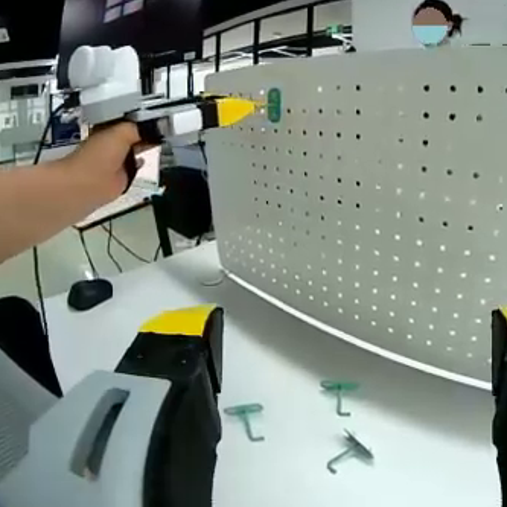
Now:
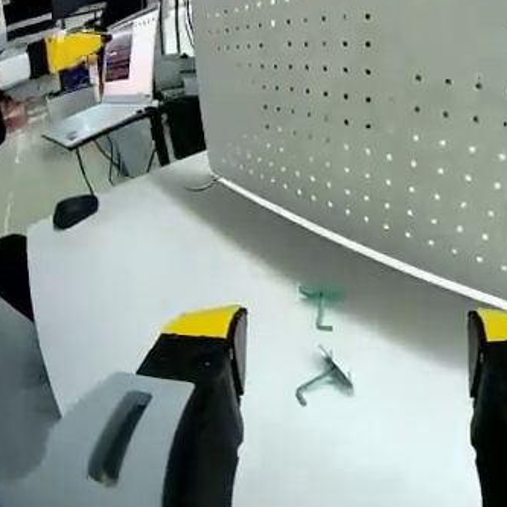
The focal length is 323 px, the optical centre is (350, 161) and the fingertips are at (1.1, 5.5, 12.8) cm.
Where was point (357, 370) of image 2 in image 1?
[377, 445]
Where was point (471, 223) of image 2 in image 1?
[469, 290]
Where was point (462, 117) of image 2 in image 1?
[458, 202]
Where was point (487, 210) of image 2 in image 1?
[484, 278]
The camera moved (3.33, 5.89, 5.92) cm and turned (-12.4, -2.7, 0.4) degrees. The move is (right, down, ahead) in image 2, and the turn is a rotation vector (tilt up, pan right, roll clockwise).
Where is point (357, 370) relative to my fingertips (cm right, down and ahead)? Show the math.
Match in image 1: (377, 445)
Lens distortion: too large to triangulate
Estimated depth ≈ 21.9 cm
Right of the camera ≈ 0.5 cm
Down from the camera ≈ 16.7 cm
From the fingertips = (right, down, depth) - fingertips = (0.5, 16.7, 21.9) - (1.1, 5.5, 12.8) = (-0.6, 11.2, 9.1) cm
Would the fingertips close on that exact spot? no
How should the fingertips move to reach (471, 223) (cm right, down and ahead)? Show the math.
Match in image 1: (469, 290)
Lens distortion: too large to triangulate
Estimated depth ≈ 26.6 cm
Right of the camera ≈ 10.6 cm
Down from the camera ≈ 5.4 cm
From the fingertips = (right, down, depth) - fingertips = (10.6, 5.4, 26.6) - (1.1, 5.5, 12.8) = (9.5, -0.1, 13.8) cm
Would the fingertips close on that exact spot? no
